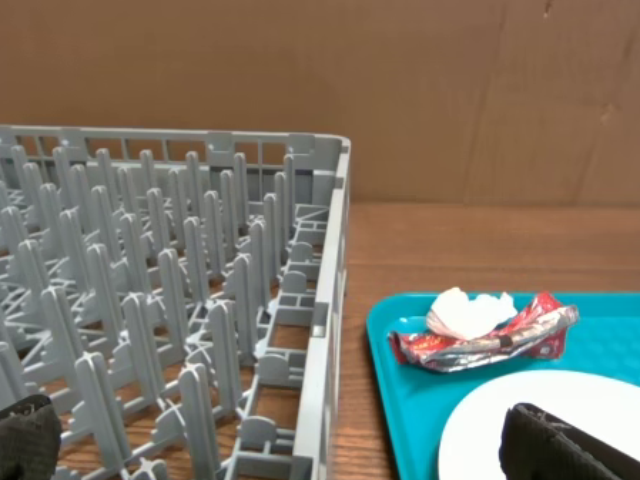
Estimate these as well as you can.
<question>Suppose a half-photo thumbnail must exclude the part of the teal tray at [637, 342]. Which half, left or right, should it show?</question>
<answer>Left.</answer>
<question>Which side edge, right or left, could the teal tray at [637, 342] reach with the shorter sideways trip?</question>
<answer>Right.</answer>
